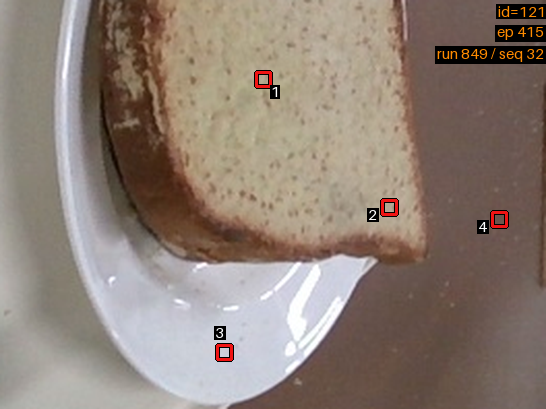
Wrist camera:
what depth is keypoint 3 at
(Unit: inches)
11.8 inches.
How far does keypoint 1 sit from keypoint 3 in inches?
4.5 inches.
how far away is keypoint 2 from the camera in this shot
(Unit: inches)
11.1 inches.
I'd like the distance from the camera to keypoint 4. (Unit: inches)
28.1 inches.
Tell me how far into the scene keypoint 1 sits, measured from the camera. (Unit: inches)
9.1 inches.
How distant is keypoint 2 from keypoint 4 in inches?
18.1 inches.
